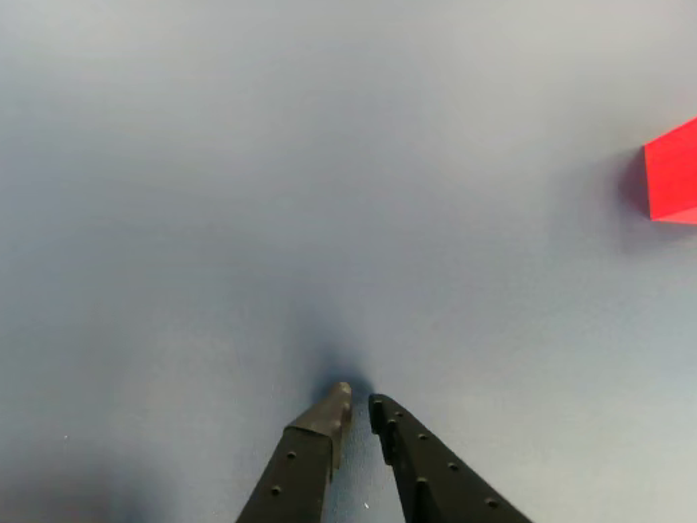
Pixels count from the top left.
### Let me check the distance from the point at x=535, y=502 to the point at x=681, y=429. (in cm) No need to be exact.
6 cm.

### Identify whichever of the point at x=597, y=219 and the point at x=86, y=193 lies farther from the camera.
The point at x=597, y=219.

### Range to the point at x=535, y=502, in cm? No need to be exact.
13 cm.

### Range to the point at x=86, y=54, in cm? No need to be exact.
12 cm.

